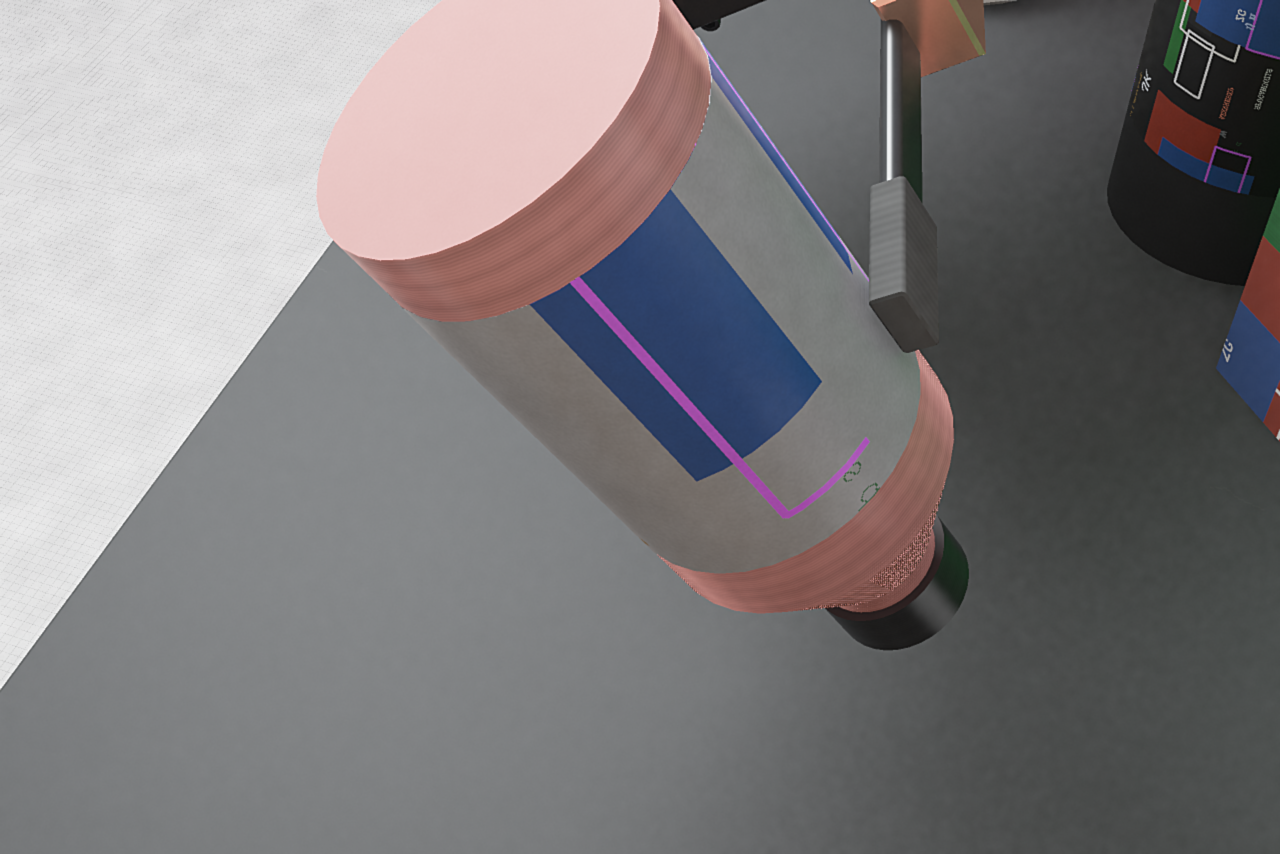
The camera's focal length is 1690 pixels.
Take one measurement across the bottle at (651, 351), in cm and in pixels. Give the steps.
Actual size ≈ 6.0 cm
Edge pixels: (552, 453), (808, 193)
Size in pixels = √((808 - 552)² + (453 - 193)²) = 365 px
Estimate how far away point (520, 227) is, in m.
0.23
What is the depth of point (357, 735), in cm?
47.2
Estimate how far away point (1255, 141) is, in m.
0.56
